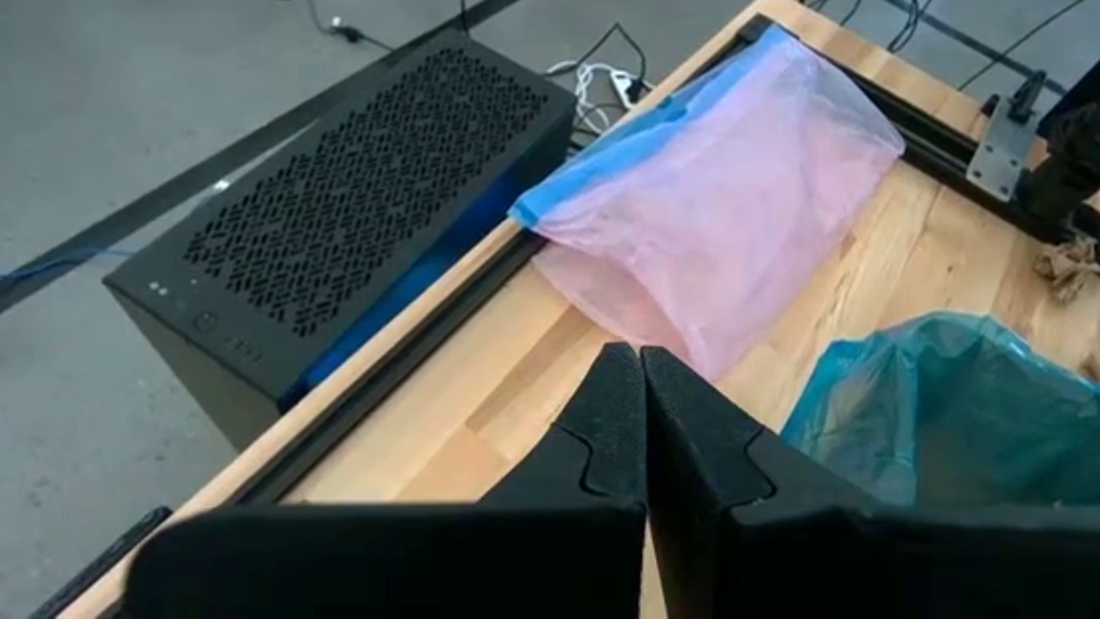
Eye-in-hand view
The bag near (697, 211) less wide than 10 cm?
no
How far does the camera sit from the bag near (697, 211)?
55 cm
